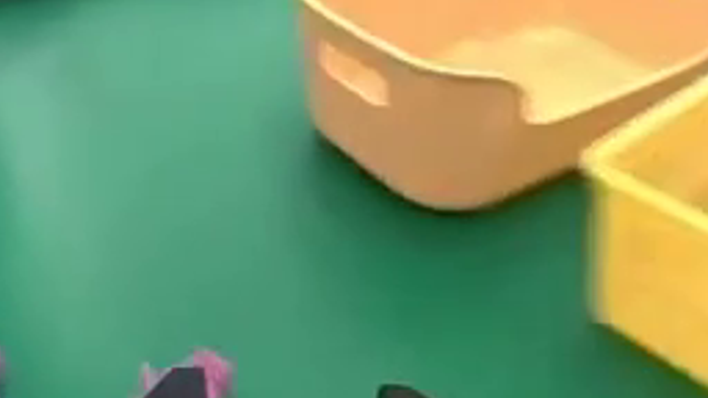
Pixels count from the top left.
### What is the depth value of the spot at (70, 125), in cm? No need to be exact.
35 cm

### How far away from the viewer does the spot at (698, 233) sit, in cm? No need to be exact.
23 cm

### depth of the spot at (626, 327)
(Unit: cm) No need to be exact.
27 cm

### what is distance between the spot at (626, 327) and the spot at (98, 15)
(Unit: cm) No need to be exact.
28 cm

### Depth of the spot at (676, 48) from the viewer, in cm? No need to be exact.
37 cm

